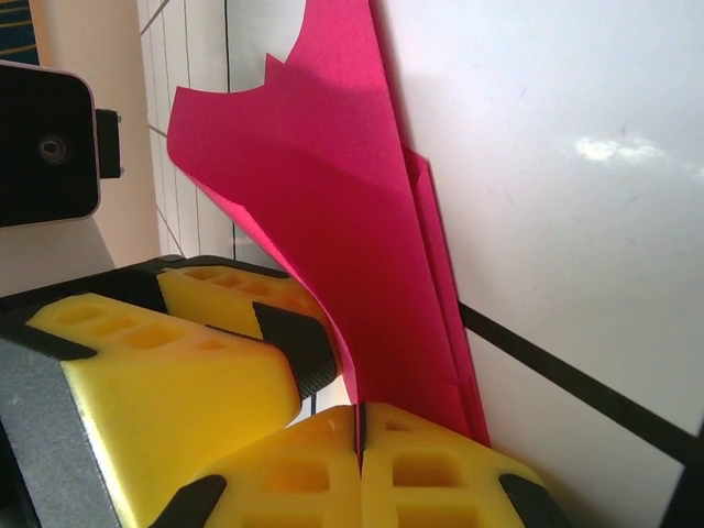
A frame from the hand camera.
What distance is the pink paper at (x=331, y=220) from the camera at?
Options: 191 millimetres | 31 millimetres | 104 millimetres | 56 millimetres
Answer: 104 millimetres
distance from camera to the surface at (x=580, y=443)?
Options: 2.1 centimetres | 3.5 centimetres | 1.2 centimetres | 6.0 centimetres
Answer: 6.0 centimetres
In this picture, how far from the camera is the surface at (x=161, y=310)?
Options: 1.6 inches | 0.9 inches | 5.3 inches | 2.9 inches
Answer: 5.3 inches
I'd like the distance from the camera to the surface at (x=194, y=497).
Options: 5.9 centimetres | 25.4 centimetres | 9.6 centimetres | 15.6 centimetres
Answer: 5.9 centimetres
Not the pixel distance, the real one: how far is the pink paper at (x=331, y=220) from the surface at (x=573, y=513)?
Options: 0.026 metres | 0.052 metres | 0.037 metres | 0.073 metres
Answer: 0.073 metres
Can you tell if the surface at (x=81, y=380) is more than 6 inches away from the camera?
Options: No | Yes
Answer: No
